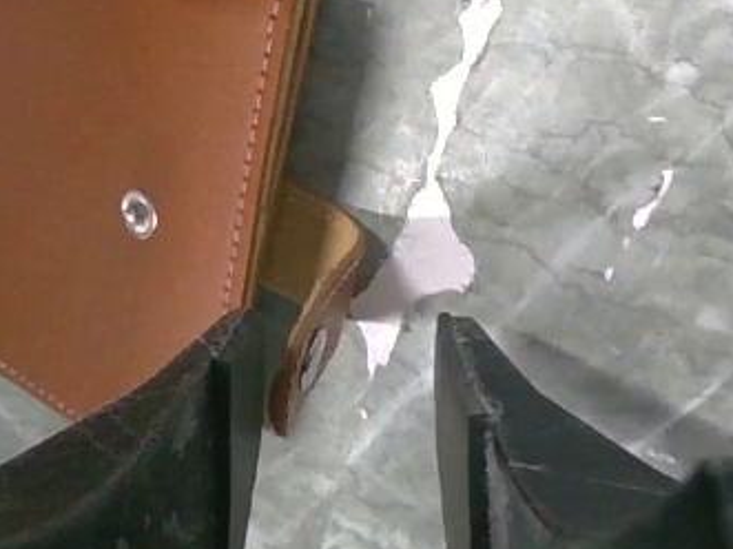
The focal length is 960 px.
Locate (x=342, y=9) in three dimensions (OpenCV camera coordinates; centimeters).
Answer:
(-0.4, -4.5, 16.2)

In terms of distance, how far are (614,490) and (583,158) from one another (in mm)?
79

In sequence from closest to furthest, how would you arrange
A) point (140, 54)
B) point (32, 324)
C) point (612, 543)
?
point (612, 543)
point (140, 54)
point (32, 324)

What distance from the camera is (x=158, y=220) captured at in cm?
16.9

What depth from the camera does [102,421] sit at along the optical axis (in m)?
0.103

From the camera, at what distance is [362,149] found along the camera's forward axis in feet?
0.552

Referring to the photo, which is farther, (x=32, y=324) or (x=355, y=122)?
(x=32, y=324)

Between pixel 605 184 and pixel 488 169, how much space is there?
0.020m

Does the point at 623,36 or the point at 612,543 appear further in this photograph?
the point at 623,36

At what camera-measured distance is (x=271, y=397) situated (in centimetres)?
17.9

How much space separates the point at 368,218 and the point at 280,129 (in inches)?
1.01

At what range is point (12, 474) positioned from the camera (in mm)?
89

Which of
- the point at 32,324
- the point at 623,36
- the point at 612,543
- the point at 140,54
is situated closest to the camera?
the point at 612,543

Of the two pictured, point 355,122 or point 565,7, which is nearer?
point 565,7

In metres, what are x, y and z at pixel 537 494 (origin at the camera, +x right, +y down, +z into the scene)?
(0.014, 0.017, 0.077)

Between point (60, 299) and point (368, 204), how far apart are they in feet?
0.218

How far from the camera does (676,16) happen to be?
135mm

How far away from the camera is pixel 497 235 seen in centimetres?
16.0

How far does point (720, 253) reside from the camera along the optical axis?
14.2cm

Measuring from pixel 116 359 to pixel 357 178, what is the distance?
0.058 meters

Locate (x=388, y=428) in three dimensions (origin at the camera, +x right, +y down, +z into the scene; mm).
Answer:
(4, 29, 183)

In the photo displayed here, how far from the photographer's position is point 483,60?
5.99 inches
